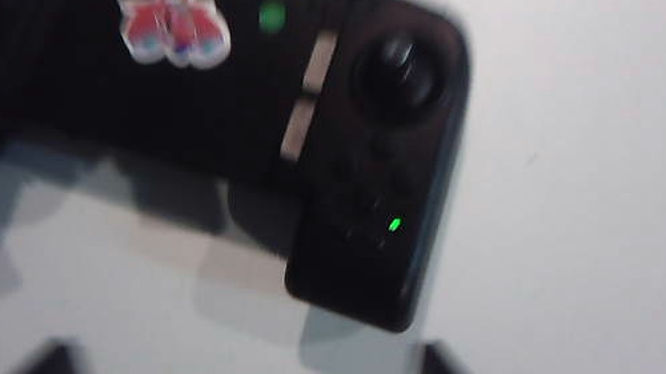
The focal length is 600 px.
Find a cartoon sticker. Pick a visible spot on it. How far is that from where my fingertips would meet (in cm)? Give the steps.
Where the fingertips would meet: pixel (250, 362), depth ~ 9.6 cm
Cartoon sticker: pixel (176, 25), depth ~ 22.9 cm
Ahead = object depth - fingertip depth = 22.9 - 9.6 = 13.3 cm
Right of the fingertips ~ -4.1 cm
Down from the fingertips ~ -7.6 cm
Distance = sqrt(ahead**2 + right**2 + down**2) = sqrt(13.3**2 + (-4.1)**2 + (-7.6)**2) = 15.9 cm
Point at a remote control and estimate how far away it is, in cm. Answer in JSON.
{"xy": [319, 95], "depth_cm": 20.6}
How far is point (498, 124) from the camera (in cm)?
21.7
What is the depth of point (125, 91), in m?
0.23
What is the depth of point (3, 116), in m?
0.23
